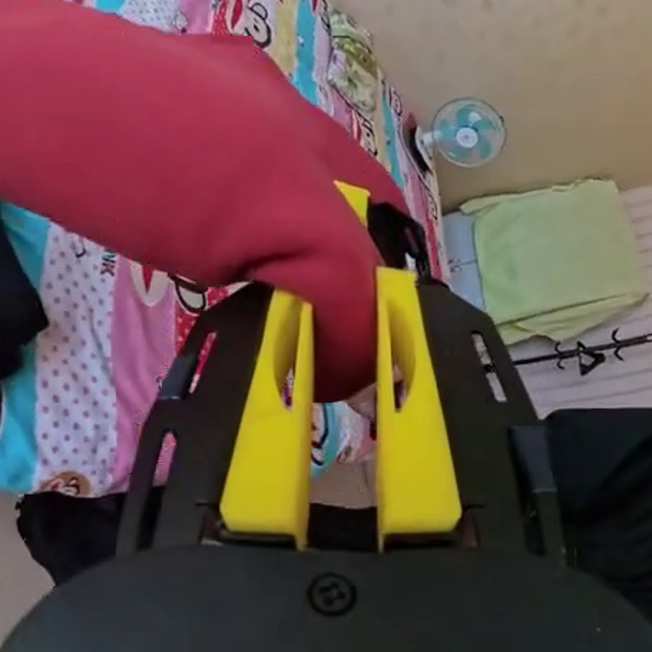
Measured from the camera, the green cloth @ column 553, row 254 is 2.07 m away.
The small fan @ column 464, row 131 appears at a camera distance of 1.47 m.
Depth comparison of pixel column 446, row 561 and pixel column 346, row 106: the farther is pixel column 346, row 106.
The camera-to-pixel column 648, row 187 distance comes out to 2.07 m.
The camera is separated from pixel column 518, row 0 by 1.04 m.
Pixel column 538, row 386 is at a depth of 2.27 m.
